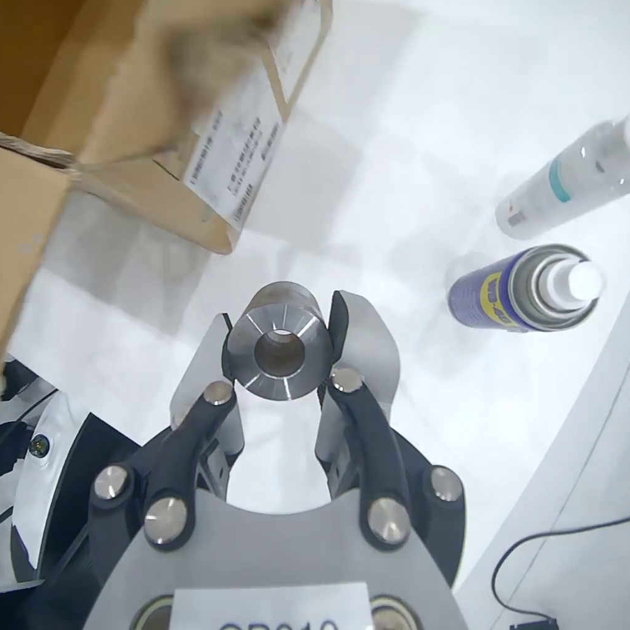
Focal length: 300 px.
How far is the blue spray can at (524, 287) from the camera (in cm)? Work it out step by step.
True size ~ 4.0 cm
Endpoints: (519, 252), (531, 331)
Size in pixels = sqrt((531 - 519)**2 + (331 - 252)**2) = 80 px
Depth = focal length * true size / size in pixels = 300 * 4.0 / 80 = 15.0 cm
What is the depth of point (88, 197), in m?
0.310
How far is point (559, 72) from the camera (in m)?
0.211
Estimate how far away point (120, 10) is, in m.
0.295
